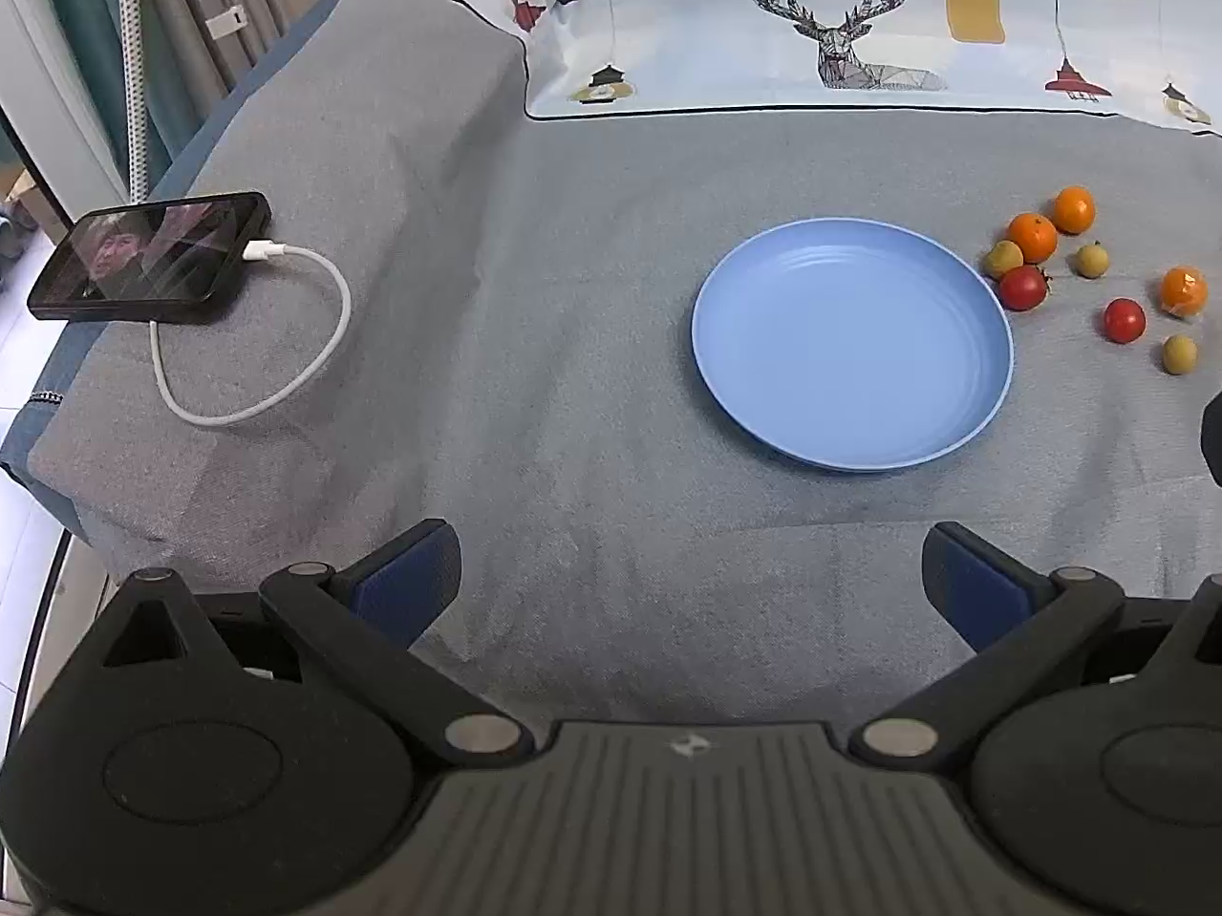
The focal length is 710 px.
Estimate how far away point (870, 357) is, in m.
0.419
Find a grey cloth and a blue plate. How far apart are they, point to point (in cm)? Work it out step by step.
Grey cloth: pixel (512, 387), depth ≈ 42.8 cm
Blue plate: pixel (846, 340), depth ≈ 42.9 cm
Offset in the image plane ≈ 20.7 cm
Depth offset = 42.9 - 42.8 = 0.1 cm
Total distance = √(offset in the image plane² + depth offset²) = √(20.7² + 0.1²) = 20.7 cm
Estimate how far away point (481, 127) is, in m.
0.483
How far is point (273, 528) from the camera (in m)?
0.259
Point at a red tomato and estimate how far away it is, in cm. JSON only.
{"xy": [1123, 318], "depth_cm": 41.7}
